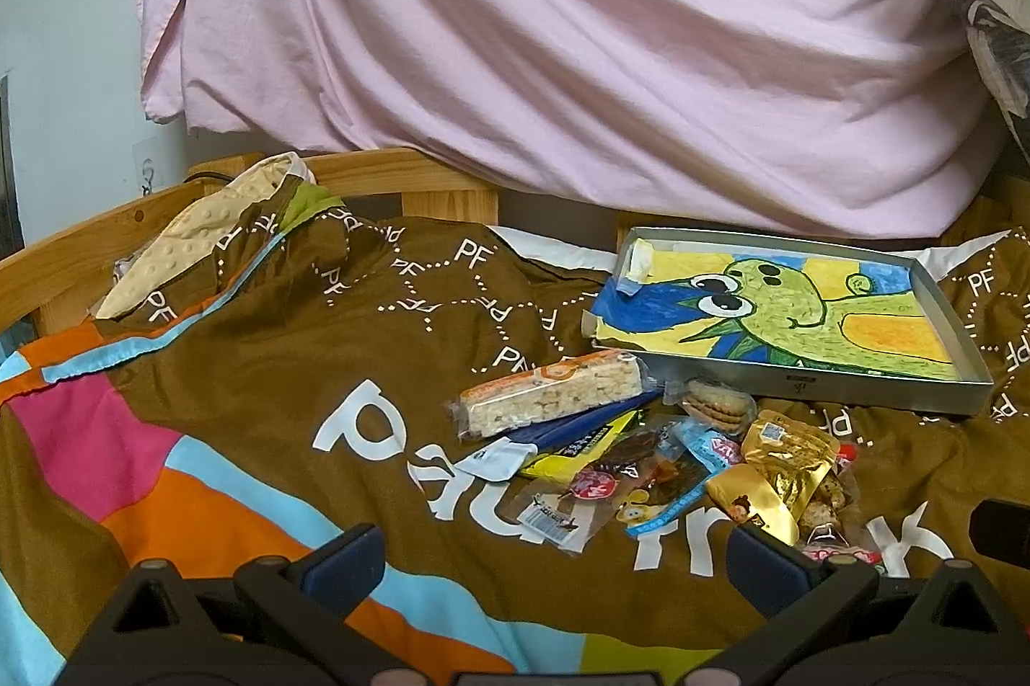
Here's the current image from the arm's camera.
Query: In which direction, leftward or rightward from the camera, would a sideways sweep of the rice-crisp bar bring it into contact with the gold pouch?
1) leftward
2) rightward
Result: 2
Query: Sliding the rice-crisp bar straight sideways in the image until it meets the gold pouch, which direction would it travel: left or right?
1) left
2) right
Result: 2
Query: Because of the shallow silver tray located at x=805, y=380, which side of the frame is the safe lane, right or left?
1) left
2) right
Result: 1
